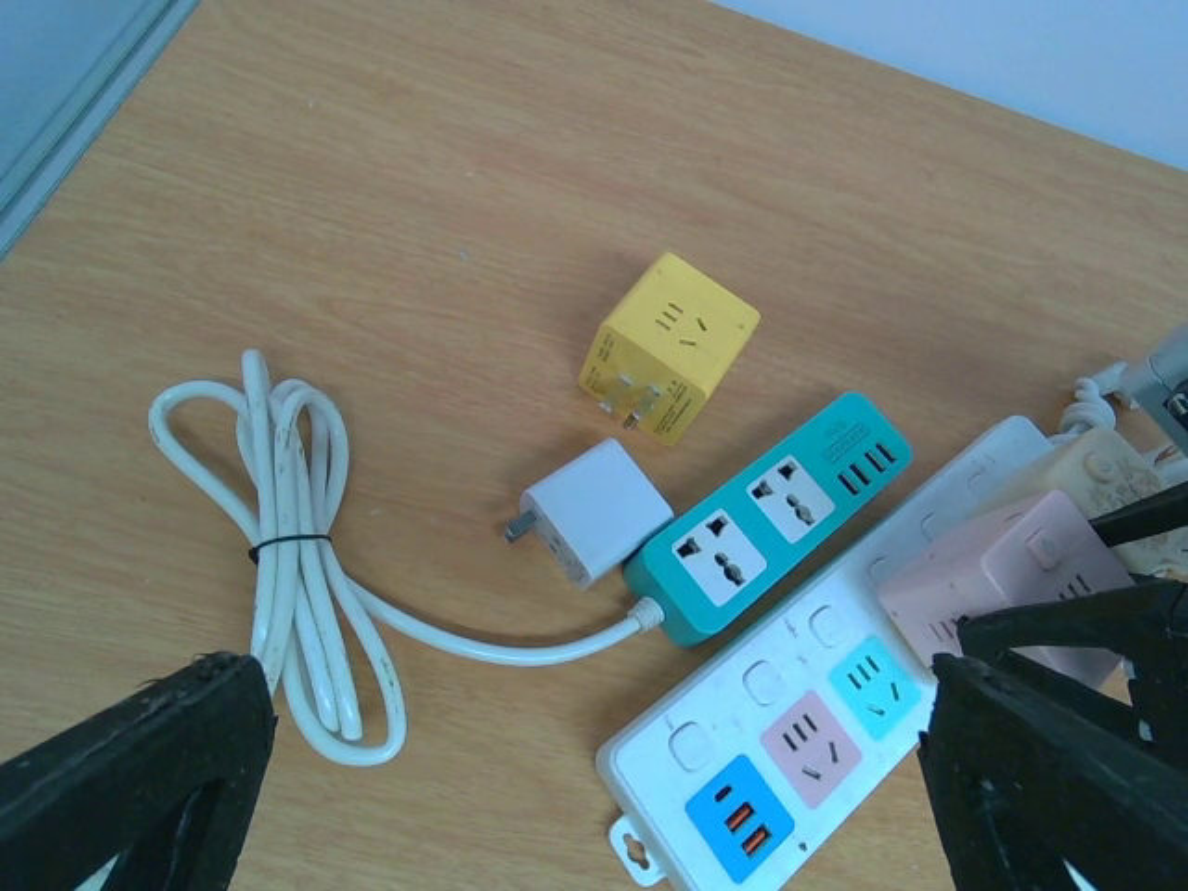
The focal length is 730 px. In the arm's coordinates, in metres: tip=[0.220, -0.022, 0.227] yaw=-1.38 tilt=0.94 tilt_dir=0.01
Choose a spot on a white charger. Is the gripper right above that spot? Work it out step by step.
White charger: pixel (596, 509)
Where the gripper would land: (460, 767)
Error right in the image ≈ 0.049 m
Error up in the image ≈ 0.105 m
Image right, in the arm's axes = (cos(yaw), sin(yaw)) = (cos(-1.38), sin(-1.38)) = (0.190, -0.982)
Image up, in the arm's axes = (-sin(yaw), cos(yaw)) = (0.982, 0.190)
Move = error right · image right + error up · image up = 0.049 · (0.190, -0.982) + 0.105 · (0.982, 0.190) = (0.112, -0.028) m
New position = tip + move = (0.220, -0.022) + (0.112, -0.028) = (0.332, -0.050) m
Length of the move = √(0.112² + (-0.028)²) = 0.115 m
Lined up (within 0.02 m)? 0.115 ≥ 0.02, so no
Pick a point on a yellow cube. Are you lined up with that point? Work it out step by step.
Yellow cube: pixel (671, 342)
Where the gripper would land: (460, 767)
Error right in the image ≈ 0.075 m
Error up in the image ≈ 0.176 m
Image right, in the arm's axes = (cos(yaw), sin(yaw)) = (cos(-1.38), sin(-1.38)) = (0.190, -0.982)
Image up, in the arm's axes = (-sin(yaw), cos(yaw)) = (0.982, 0.190)
Move = error right · image right + error up · image up = 0.075 · (0.190, -0.982) + 0.176 · (0.982, 0.190) = (0.187, -0.040) m
New position = tip + move = (0.220, -0.022) + (0.187, -0.040) = (0.407, -0.062) m
Length of the move = √(0.187² + (-0.040)²) = 0.191 m
Lined up (within 0.02 m)? 0.191 ≥ 0.02, so no
